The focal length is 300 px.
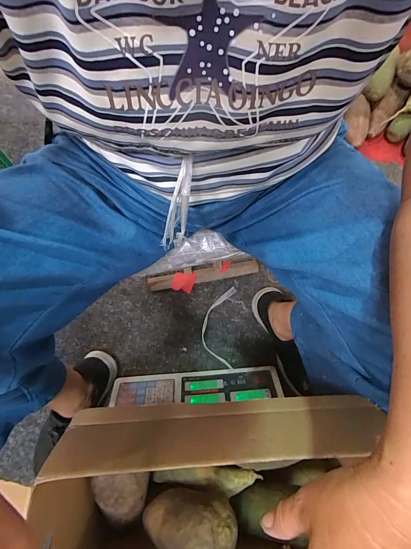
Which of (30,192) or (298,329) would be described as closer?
(30,192)

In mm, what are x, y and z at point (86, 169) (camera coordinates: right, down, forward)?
(-138, -122, 343)

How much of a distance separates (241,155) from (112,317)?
49.1cm

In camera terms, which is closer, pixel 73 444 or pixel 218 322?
pixel 73 444

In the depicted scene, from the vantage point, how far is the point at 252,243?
396mm

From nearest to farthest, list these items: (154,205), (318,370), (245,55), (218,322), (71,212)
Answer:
(245,55) < (71,212) < (154,205) < (318,370) < (218,322)

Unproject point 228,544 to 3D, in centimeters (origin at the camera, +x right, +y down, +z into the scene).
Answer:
(2.6, 30.0, 33.1)

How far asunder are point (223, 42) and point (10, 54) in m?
0.144

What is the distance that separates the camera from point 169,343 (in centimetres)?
64.0

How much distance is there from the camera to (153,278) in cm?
65.7

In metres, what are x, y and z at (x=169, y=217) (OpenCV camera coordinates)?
(-0.037, -0.059, 0.309)

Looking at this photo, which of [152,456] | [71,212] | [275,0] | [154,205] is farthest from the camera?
[154,205]

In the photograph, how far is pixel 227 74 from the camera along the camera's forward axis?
0.202m

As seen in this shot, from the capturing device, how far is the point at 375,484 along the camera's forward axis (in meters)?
0.152

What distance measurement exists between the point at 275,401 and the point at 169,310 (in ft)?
1.149

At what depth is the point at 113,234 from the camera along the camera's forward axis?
1.140 ft

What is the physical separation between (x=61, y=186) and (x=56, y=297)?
0.119 metres

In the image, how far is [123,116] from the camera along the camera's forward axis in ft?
0.727

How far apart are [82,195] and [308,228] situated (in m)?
0.252

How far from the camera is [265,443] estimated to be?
0.281 m

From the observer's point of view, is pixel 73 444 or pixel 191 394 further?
pixel 191 394

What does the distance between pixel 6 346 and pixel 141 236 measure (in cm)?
17.8

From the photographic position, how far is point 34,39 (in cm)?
18.2
